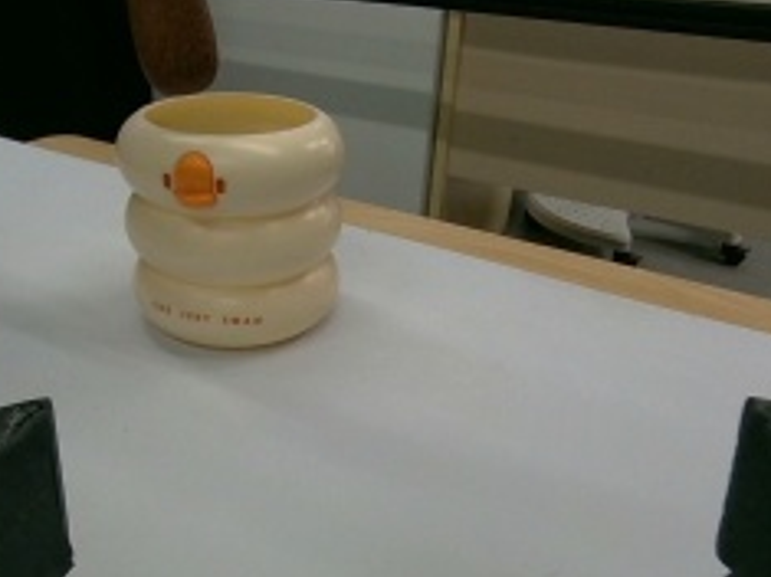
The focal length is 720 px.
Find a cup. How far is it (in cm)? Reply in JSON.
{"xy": [231, 159], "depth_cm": 28.5}
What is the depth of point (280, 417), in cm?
29.8
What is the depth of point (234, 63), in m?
1.645
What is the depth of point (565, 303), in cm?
39.2
